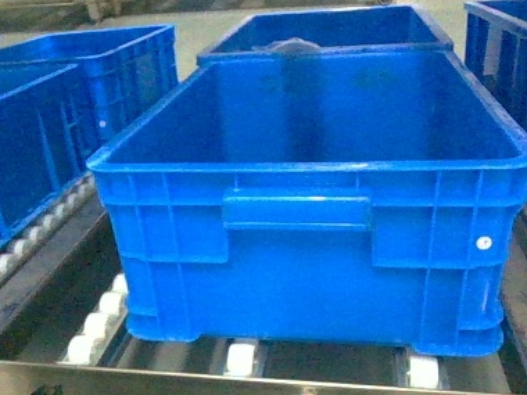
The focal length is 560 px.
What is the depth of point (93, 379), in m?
0.44
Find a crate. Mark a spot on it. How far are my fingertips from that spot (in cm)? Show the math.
Where the fingertips would meet: at (291, 383), depth: about 10.1 cm
Crate: at (276, 218), depth: about 38.9 cm
Forward = object depth - fingertip depth = 38.9 - 10.1 = 28.8 cm
Right of the fingertips: about 1.5 cm
Down from the fingertips: about -5.1 cm
Total distance = sqrt(forward^2 + right^2 + down^2) = sqrt(28.8^2 + 1.5^2 + (-5.1)^2) = 29.3 cm
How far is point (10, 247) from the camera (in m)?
0.69
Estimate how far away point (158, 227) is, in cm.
42.8
